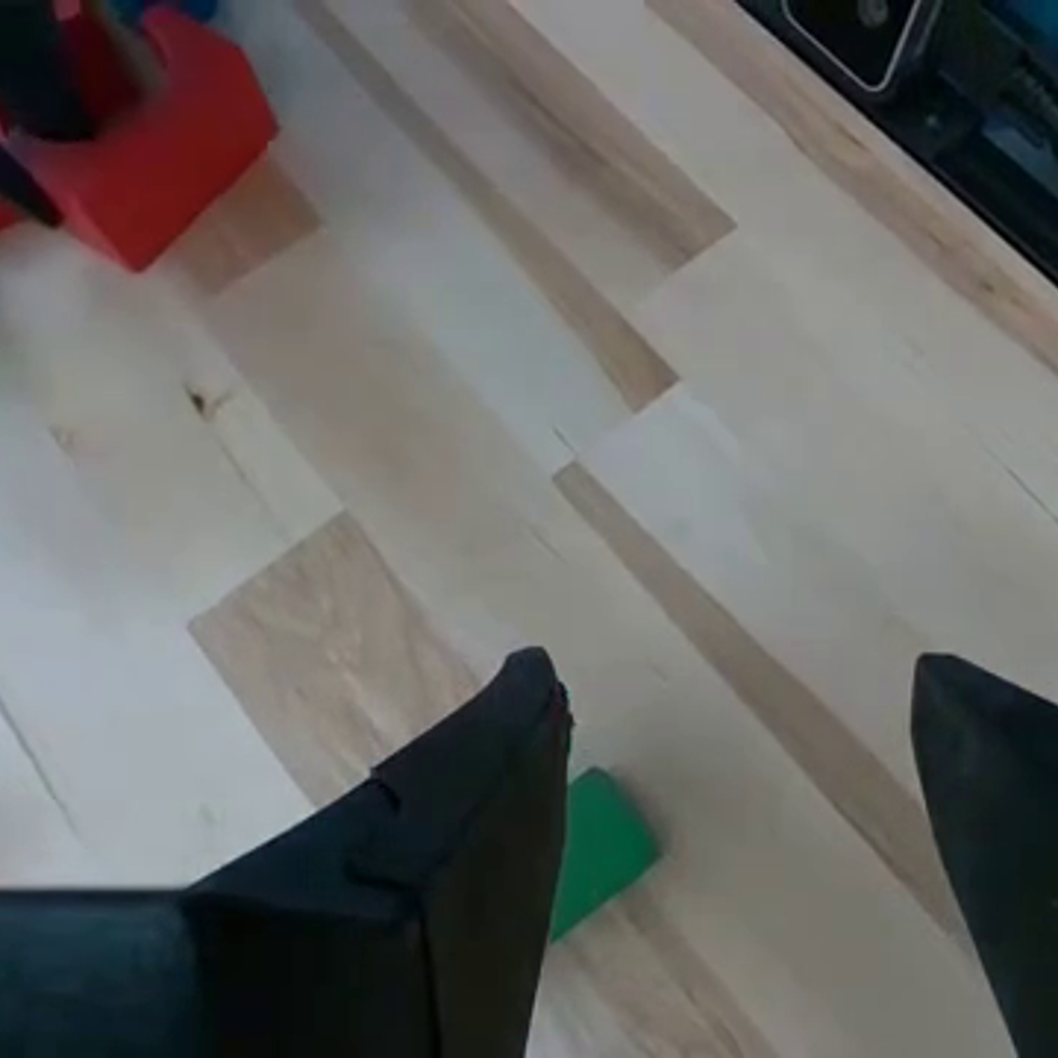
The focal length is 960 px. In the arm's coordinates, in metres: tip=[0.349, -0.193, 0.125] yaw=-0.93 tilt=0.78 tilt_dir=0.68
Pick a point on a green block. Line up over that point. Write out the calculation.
Green block: at (615, 853)
Where the gripper would land: (718, 834)
Gap right in the picture ≈ -0.022 m
Gap up in the picture ≈ -0.006 m
Picture right, in the arm's axes = (cos(yaw), sin(yaw)) = (cos(-0.93), sin(-0.93)) = (0.598, -0.802)
Picture up, in the arm's axes = (-sin(yaw), cos(yaw)) = (0.802, 0.598)
Move = gap right × picture right + gap up × picture up = -0.022 × (0.598, -0.802) + (-0.006) × (0.802, 0.598) = (-0.018, 0.014) m
Goal = tip + move = (0.349, -0.193) + (-0.018, 0.014) = (0.331, -0.179) m
Distance to move = √((-0.018)² + 0.014²) = 0.023 m
Already lined up (within 0.02 m)? 0.023 ≥ 0.02, so no
